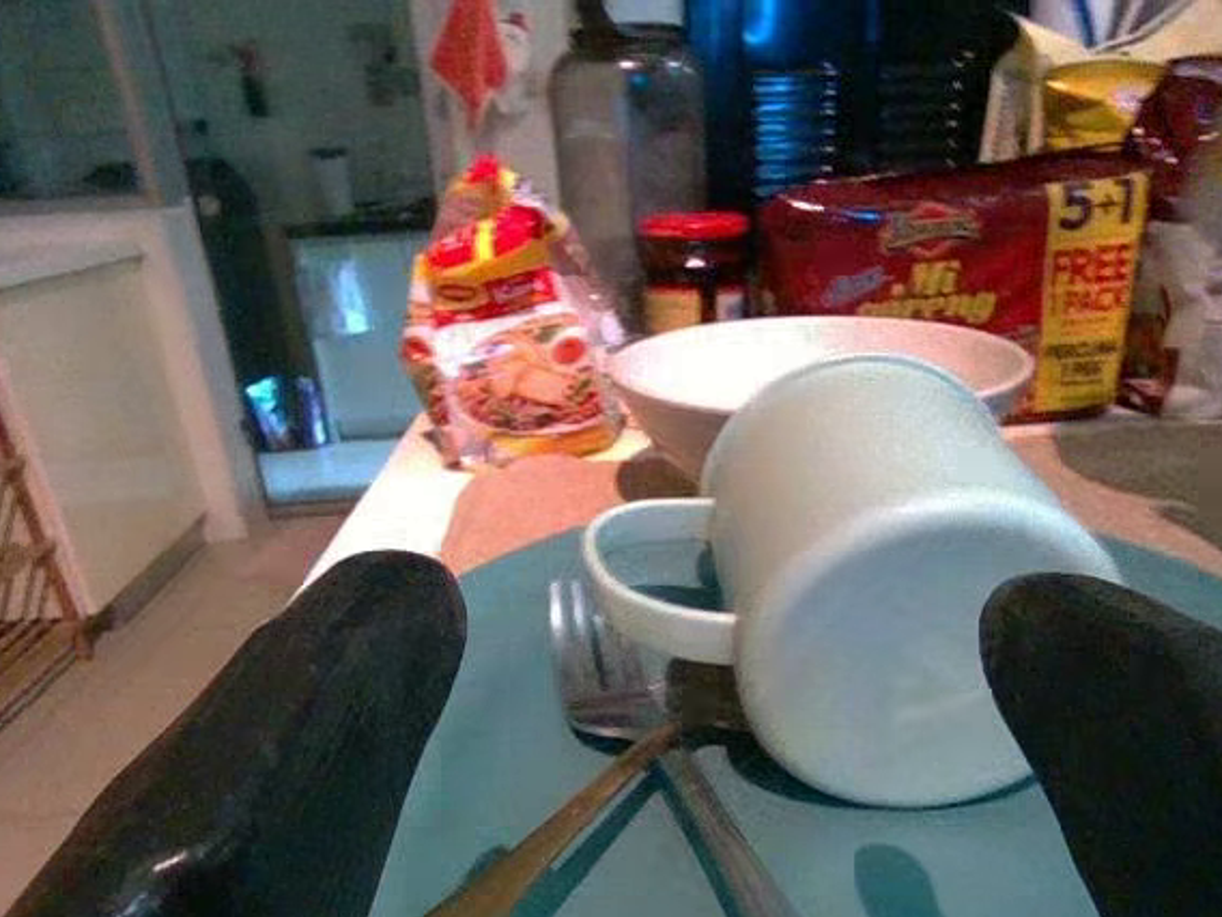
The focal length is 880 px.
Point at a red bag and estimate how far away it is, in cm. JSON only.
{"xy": [951, 240], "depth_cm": 41.3}
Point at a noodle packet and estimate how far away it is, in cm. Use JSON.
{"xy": [502, 345], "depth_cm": 41.5}
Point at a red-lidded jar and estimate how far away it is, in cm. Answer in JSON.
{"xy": [693, 263], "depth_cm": 46.4}
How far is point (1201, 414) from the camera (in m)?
0.435
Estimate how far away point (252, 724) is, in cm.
6.5
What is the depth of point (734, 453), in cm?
22.0
